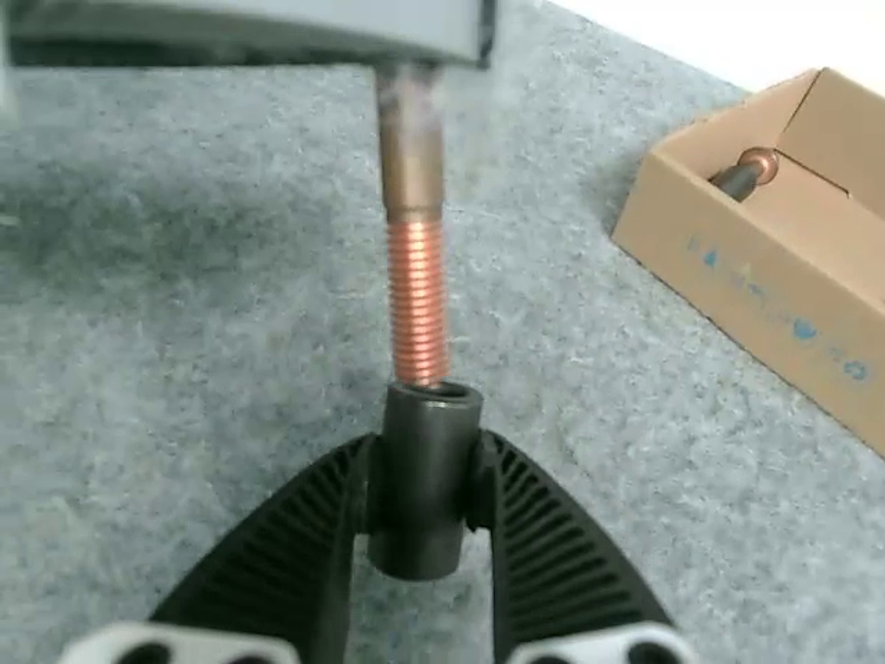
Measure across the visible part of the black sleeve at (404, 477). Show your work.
Actual size ≈ 1.9 cm
Edges: (369, 471), (467, 488)
Size in pixels = √((467 − 369)² + (488 − 471)²) = 99 px
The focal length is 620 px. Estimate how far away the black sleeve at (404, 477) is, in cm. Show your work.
Distance = focal length × actual size / size in pixels = 620 × 1.9 / 99 = 11.9 cm
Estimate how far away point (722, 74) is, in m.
0.408
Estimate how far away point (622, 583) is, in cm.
8.5
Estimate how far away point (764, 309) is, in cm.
24.2
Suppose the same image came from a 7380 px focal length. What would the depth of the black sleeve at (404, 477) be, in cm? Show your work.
Distance = focal length × actual size / size in pixels = 7380 × 1.9 / 99 = 141.6 cm
